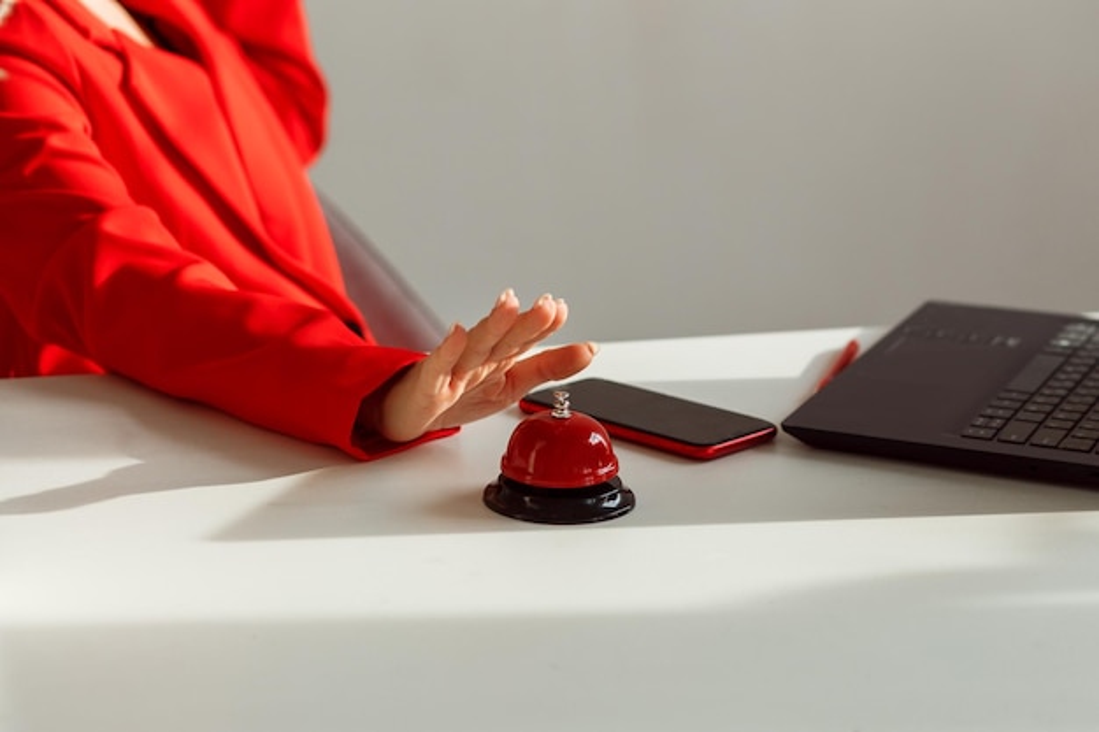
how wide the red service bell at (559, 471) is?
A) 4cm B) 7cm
B) 7cm
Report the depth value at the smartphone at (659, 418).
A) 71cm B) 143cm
B) 143cm
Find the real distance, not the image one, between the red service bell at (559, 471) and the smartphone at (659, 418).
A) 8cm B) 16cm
B) 16cm
